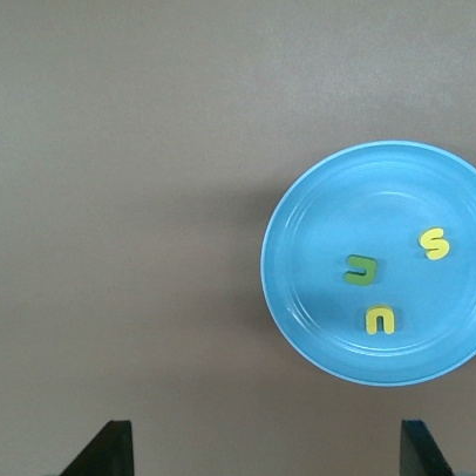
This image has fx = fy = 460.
Operator: How deep is the blue plate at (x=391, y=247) relative to the fingertips, in the gripper's pointing direction, in m?
Robot: 0.209 m
Operator: In the left-right direction, how far is the blue plate from the fingers, in m?
Robot: right by 0.086 m
